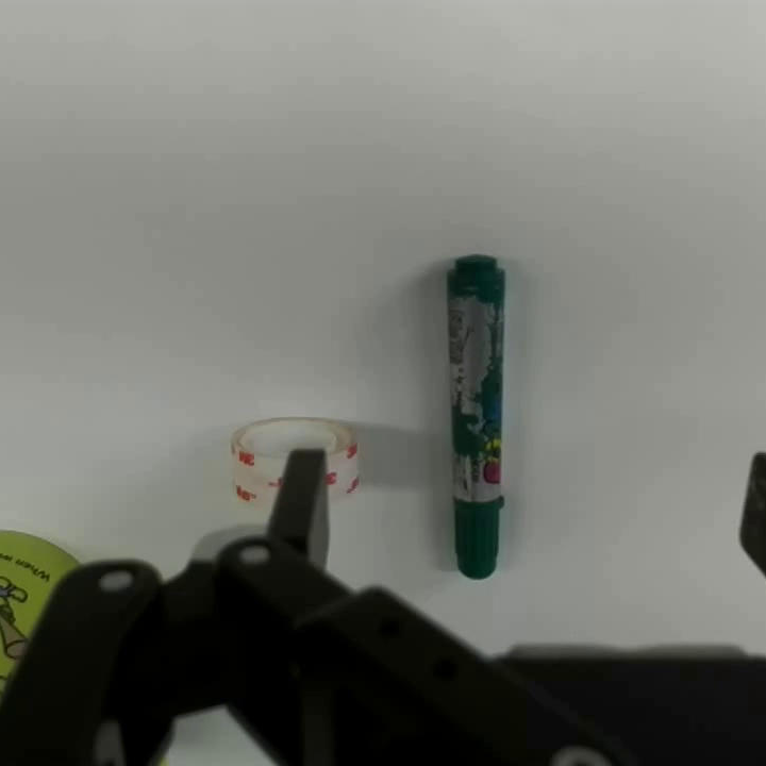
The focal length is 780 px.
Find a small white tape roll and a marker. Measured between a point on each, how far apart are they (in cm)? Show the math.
Small white tape roll: at (265, 439), depth: about 27.5 cm
Marker: at (478, 275), depth: about 25.9 cm
Gap in the image plane: about 9.2 cm
Depth gap = 27.5 - 25.9 = 1.6 cm
Straight-line distance = sqrt(gap in the image plane^2 + depth gap^2) = sqrt(9.2^2 + 1.6^2) = 9.3 cm
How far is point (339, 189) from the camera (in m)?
0.264
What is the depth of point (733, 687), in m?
0.091
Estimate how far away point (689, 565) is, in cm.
30.8
